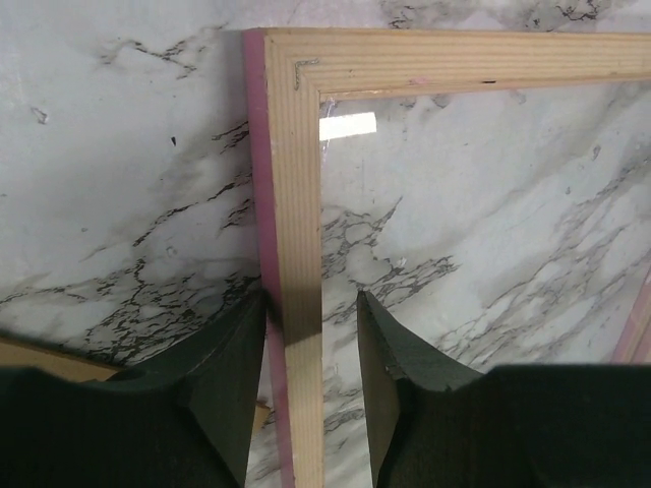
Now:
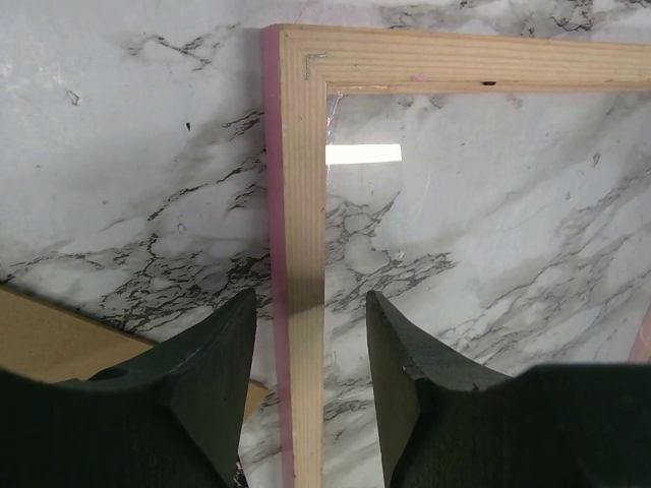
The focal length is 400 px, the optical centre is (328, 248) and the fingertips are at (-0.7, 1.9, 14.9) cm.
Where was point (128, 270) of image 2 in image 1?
[114, 301]
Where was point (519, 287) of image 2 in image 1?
[519, 284]
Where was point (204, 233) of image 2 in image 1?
[196, 255]
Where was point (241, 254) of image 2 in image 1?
[237, 274]
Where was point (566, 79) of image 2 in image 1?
[569, 74]
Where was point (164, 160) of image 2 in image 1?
[148, 179]
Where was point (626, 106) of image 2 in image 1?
[627, 96]
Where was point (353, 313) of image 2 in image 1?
[355, 324]
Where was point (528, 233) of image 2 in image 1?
[529, 230]
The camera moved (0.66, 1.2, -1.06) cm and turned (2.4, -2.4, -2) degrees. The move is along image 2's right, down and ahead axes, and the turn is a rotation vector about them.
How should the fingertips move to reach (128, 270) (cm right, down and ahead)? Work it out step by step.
In image 1: (114, 301)
Lens distortion: small
Without the rotation = (114, 301) rotated by (-2.4, 2.4, 2) degrees = (132, 310)
Disparity in y = 310 − 270 = 40 px
Pixels from centre = 310 − 248 = 62 px
Depth = (focal length × move down − pixels from centre × move ahead) / disparity = (400 × 1.2 − 62 × (-1.06)) / 40 = (480 − (-65.72)) / 40 = 545.72 / 40 = 13.6 cm
Right of the camera = (x − centre x) × depth / focal length = (128 − 328) × 13.6 / 400 = -6.8 cm
Down from the camera = (y − centre y) × depth / focal length = (270 − 248) × 13.6 / 400 = 0.7 cm
Offset = (right, down, depth) − fingertips = (-6.8, 0.7, 13.6) − (-0.7, 1.9, 14.9) = (-6.1, -1.2, -1.3) cm
Between the fingers? no
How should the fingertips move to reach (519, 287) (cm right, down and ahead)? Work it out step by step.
In image 1: (519, 284)
Lens distortion: small
Without the rotation = (519, 284) rotated by (-2.4, 2.4, 2) degrees = (539, 309)
Disparity in y = 309 − 287 = 22 px
Pixels from centre = 309 − 248 = 61 px
Depth = (focal length × move down − pixels from centre × move ahead) / disparity = (400 × 1.2 − 61 × (-1.06)) / 22 = (480 − (-64.66)) / 22 = 544.66 / 22 = 24.8 cm
Right of the camera = (x − centre x) × depth / focal length = (519 − 328) × 24.8 / 400 = 11.8 cm
Down from the camera = (y − centre y) × depth / focal length = (287 − 248) × 24.8 / 400 = 2.4 cm
Offset = (right, down, depth) − fingertips = (11.8, 2.4, 24.8) − (-0.7, 1.9, 14.9) = (12.5, 0.5, 9.9) cm
Between the fingers? no
